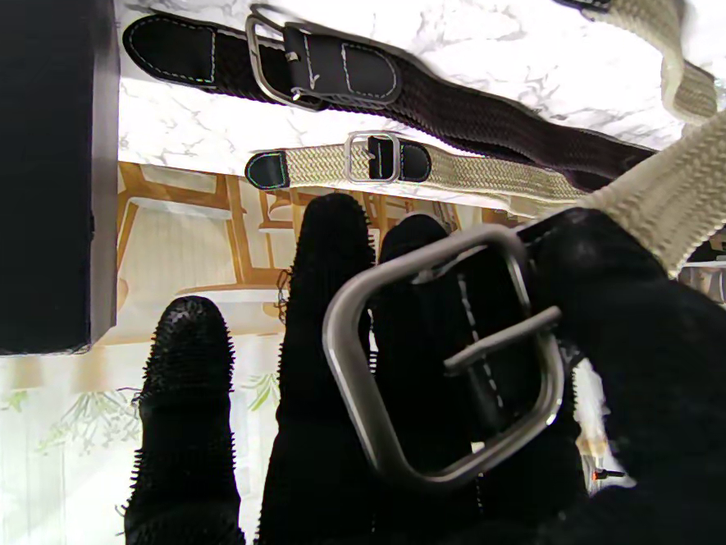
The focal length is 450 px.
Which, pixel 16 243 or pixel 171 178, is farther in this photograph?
pixel 171 178

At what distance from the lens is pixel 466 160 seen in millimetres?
407

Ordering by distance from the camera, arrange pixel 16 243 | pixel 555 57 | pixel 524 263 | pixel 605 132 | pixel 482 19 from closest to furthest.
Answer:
pixel 524 263, pixel 16 243, pixel 482 19, pixel 555 57, pixel 605 132

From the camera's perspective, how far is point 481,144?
30.3cm

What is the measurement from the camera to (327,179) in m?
0.397

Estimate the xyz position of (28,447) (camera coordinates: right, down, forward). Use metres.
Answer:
(-0.340, 0.180, 0.488)

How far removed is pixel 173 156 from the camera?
0.426 m

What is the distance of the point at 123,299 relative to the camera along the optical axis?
56.3 cm

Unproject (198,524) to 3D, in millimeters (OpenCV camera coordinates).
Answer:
(-34, 53, 96)

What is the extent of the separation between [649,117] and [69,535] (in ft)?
2.225

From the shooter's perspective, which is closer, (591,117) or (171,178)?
(591,117)

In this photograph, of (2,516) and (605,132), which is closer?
(605,132)

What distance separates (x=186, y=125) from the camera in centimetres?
35.3

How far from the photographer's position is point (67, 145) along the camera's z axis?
0.429ft

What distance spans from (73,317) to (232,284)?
20.50 inches

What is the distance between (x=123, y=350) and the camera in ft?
1.812

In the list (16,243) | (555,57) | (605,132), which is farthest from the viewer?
(605,132)

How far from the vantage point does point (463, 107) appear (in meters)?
0.276

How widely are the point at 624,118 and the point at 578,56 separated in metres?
0.112

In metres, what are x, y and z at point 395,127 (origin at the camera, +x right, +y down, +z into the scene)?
(0.026, -0.112, 0.348)

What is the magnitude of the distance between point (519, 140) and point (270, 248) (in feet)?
1.512

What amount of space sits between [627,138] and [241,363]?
0.525m

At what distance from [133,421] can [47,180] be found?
0.495 meters
